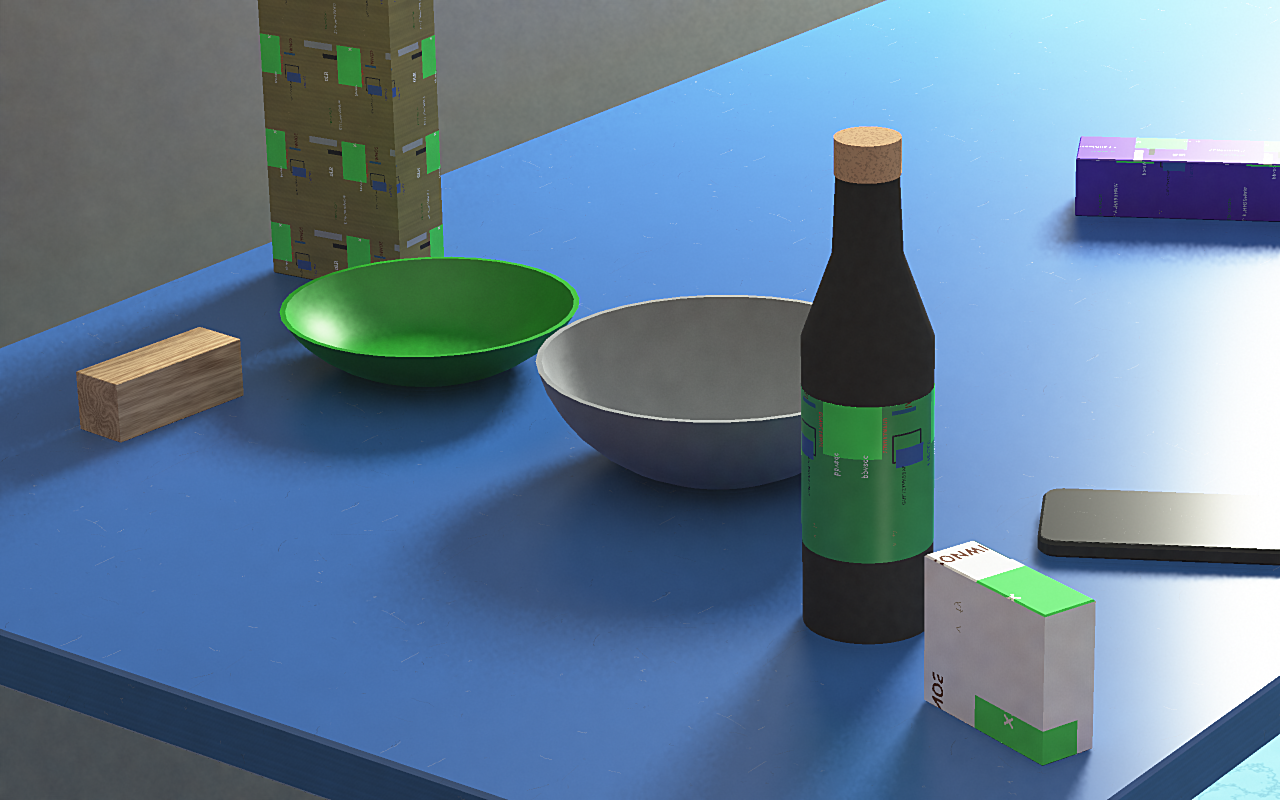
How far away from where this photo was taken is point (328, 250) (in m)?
2.209

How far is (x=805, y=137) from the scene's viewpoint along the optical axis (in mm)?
2465

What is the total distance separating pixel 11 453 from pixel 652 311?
341mm

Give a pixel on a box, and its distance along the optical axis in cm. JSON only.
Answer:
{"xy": [1009, 652], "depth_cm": 161.7}

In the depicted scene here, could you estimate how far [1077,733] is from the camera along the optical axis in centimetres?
162.2

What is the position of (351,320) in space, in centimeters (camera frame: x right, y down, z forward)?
(-16.0, -4.4, 212.1)

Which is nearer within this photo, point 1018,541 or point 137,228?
point 1018,541

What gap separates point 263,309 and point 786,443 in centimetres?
43.3

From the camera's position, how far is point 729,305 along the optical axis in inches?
79.23

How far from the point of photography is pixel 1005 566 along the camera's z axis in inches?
64.53

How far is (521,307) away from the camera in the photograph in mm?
2123

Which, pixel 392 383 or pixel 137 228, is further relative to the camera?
pixel 137 228

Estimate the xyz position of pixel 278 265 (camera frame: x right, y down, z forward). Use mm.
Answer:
(-211, -78, 2233)

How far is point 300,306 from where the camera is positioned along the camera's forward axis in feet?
6.885

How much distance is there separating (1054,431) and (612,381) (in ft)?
0.754

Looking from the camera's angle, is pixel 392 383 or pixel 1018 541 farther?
pixel 392 383

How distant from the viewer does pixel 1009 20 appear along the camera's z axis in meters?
2.717

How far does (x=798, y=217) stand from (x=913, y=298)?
0.620m
